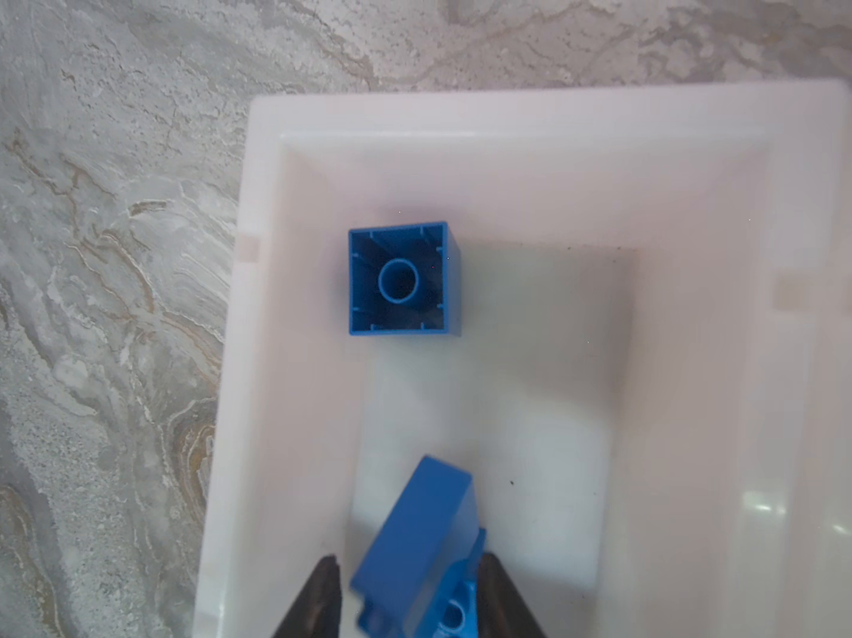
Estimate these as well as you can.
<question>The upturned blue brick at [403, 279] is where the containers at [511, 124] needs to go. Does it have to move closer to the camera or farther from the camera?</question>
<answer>Farther</answer>
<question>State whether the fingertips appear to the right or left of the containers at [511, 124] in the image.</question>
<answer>Left</answer>
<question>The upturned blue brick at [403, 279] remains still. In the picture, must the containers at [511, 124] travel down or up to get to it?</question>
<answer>Down</answer>
